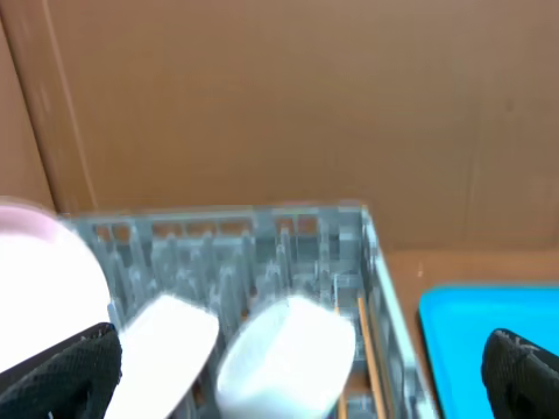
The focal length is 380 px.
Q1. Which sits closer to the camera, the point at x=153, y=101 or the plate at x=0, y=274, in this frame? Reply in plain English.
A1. Depth-wise, of the point at x=153, y=101 and the plate at x=0, y=274, the nearer is the plate at x=0, y=274.

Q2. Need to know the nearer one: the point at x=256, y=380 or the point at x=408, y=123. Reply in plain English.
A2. Between the point at x=256, y=380 and the point at x=408, y=123, the one that comes first in depth is the point at x=256, y=380.

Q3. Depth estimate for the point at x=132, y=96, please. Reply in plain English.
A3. The point at x=132, y=96 appears at a camera distance of 0.622 m.

